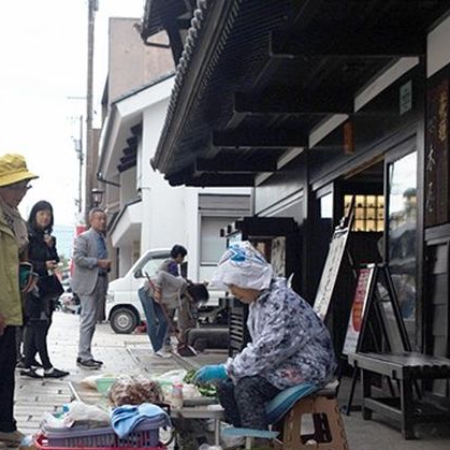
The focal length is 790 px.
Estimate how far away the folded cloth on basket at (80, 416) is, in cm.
394.3
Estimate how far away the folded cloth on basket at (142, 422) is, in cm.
389.6
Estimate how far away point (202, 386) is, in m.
4.828
